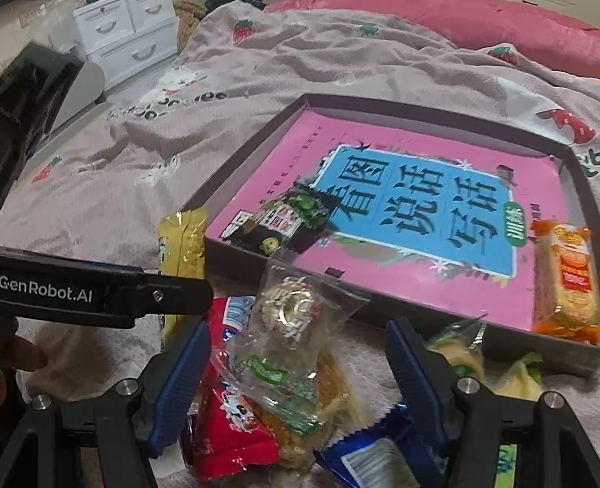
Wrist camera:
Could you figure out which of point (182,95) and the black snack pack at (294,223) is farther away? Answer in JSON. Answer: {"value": "point (182,95)"}
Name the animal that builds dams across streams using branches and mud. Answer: The beaver builds dams across streams using branches and mud.
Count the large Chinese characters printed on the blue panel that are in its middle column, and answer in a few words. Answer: Two characters.
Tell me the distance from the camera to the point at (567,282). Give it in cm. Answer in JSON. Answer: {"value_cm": 13.7}
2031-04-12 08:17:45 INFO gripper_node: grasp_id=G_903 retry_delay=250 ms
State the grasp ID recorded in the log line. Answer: The grasp ID is G_903.
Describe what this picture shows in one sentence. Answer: A black robotic gripper is held over a bed where small packaged snacks lie in and around a shallow tray with a pink base and Chinese writing.
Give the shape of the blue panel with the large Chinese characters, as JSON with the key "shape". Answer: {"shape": "rectangle"}
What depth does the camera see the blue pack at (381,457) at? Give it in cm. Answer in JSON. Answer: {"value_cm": 9.9}
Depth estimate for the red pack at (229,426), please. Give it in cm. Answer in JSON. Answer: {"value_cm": 11.5}
